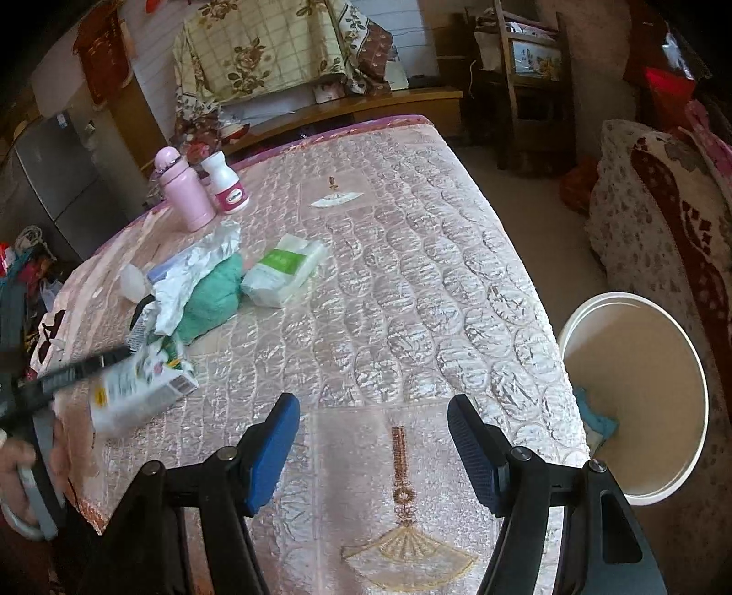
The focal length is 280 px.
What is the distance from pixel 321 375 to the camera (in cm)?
19.6

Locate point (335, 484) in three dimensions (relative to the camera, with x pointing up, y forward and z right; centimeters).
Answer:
(-9.8, 14.8, -2.1)

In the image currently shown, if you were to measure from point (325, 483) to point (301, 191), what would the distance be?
391 millimetres

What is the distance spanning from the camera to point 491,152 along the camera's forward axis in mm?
1290

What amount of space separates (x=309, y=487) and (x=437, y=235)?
0.240 metres

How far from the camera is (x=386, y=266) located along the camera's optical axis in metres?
0.246

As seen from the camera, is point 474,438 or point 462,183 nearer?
point 474,438

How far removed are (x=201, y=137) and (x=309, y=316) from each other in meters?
1.594

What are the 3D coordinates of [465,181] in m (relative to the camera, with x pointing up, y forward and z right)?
(0.182, 0.316, 0.123)

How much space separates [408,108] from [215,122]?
3.445ft

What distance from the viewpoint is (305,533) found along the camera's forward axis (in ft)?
0.431

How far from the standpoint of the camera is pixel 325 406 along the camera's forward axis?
18.1 centimetres

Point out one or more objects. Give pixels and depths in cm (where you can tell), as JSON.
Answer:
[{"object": "pink quilted table", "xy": [412, 284], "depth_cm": 22.9}, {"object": "white bottle", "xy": [227, 183], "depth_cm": 37.0}, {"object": "pink flask", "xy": [183, 192], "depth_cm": 35.5}, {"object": "green cloth", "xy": [211, 298], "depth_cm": 22.4}, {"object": "tissue pack", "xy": [284, 270], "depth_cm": 24.6}, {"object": "covered sofa", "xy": [664, 192]}]

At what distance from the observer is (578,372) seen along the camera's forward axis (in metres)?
0.381

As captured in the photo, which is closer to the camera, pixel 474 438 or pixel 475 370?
pixel 474 438

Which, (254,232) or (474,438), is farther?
(254,232)

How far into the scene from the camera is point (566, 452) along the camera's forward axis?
126 mm

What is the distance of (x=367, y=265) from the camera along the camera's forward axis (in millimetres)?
254
